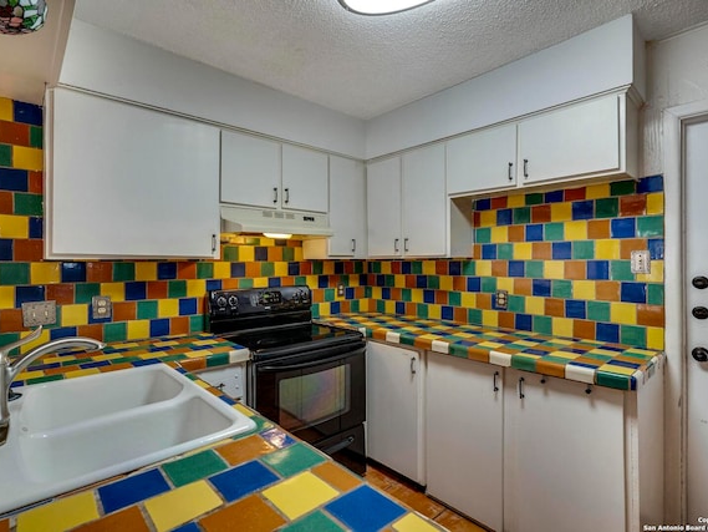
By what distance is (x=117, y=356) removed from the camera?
166cm

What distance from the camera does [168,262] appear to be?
213 cm

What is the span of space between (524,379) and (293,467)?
1.28m

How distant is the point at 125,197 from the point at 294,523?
162 centimetres

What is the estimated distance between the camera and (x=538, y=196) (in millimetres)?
2173

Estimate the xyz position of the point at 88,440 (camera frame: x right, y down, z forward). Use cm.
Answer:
(-70, 46, 104)

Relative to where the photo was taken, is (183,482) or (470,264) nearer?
(183,482)

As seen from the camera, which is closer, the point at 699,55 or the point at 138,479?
the point at 138,479

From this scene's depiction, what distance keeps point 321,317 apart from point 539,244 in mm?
1496

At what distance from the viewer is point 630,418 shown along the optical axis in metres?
1.44

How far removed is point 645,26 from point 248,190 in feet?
6.48

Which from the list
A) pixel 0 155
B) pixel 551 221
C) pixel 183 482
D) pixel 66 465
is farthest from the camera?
pixel 551 221

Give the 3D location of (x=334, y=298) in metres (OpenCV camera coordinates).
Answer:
(-0.15, 0.24, 2.93)

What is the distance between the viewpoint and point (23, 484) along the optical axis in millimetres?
720

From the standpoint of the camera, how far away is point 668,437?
176 centimetres

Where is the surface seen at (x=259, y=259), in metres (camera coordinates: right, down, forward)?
(-0.61, -0.04, 2.52)

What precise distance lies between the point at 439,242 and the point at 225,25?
153 cm

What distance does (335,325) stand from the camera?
246cm

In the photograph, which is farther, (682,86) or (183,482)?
(682,86)

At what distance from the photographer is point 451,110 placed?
2265 millimetres

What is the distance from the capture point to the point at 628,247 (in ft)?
6.07

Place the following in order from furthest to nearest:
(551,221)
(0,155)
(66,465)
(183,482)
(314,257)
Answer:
(314,257), (551,221), (0,155), (66,465), (183,482)

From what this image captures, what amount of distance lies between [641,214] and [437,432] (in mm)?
1433
